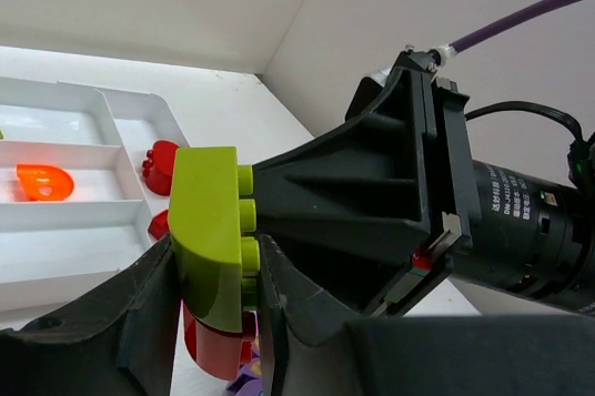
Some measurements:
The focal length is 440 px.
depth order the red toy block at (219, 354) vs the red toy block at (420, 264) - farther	The red toy block at (420, 264).
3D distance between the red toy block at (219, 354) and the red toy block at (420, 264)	82 mm.
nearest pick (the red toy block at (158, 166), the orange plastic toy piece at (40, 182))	The orange plastic toy piece.
